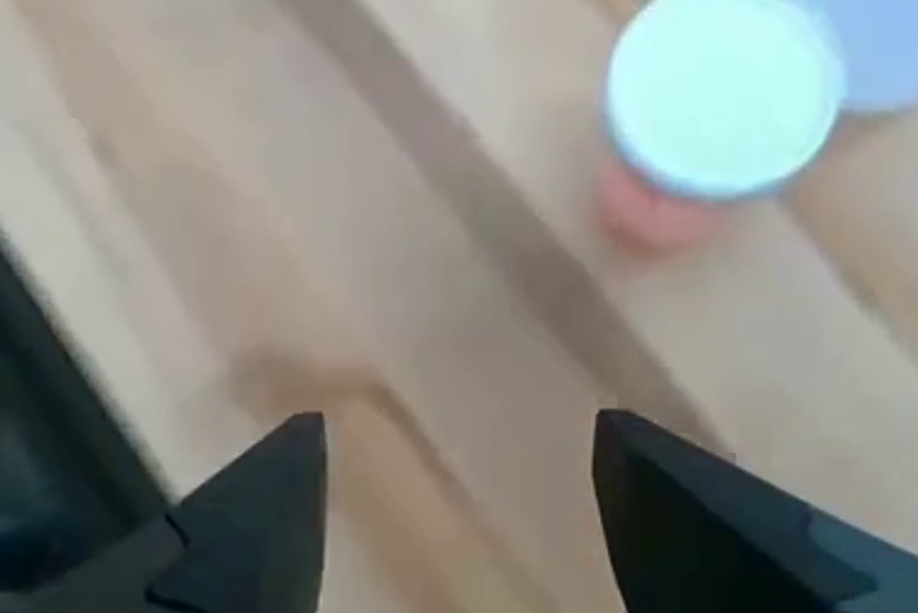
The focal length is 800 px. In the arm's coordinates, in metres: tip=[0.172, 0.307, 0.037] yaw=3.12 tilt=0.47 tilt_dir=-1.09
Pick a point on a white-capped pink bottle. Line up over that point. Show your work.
White-capped pink bottle: pixel (722, 99)
Spot straight below the gripper: (511, 412)
Error right in the image: about 0.031 m
Error up in the image: about 0.041 m
Image right, in the arm's axes = (cos(yaw), sin(yaw)) = (cos(3.12), sin(3.12)) = (-1.000, 0.022)
Image up, in the arm's axes = (-sin(yaw), cos(yaw)) = (-0.022, -1.000)
Move = error right * image right + error up * image up = 0.031 * (-1.000, 0.022) + 0.041 * (-0.022, -1.000) = (-0.032, -0.040) m
Target = tip + move = (0.172, 0.307) + (-0.032, -0.040) = (0.140, 0.267) m
Distance to move = sqrt((-0.032)^2 + (-0.040)^2) = 0.051 m
Already lined up (within 0.02 m)? 0.051 >= 0.02, so no
